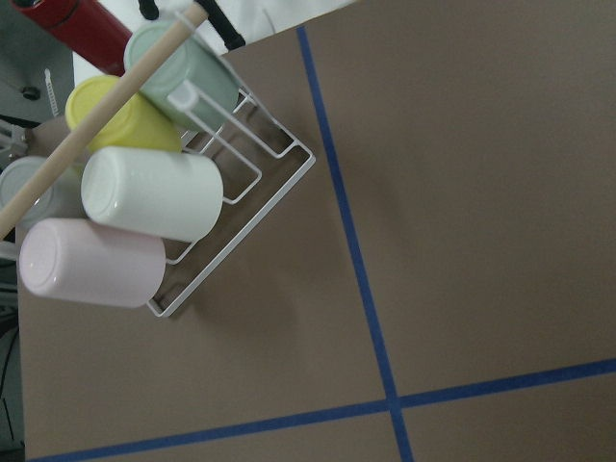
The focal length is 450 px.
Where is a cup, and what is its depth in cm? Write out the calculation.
Location: (159, 192)
Edge pixels: (81, 184), (222, 202)
Size in pixels = sqrt((222 - 81)**2 + (202 - 184)**2) = 142 px
True size ~ 10.2 cm
Distance from the camera = focal length * true size / size in pixels = 450 * 10.2 / 142 = 32.3 cm
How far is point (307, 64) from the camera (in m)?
0.470
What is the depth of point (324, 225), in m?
0.431
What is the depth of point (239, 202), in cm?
46.1
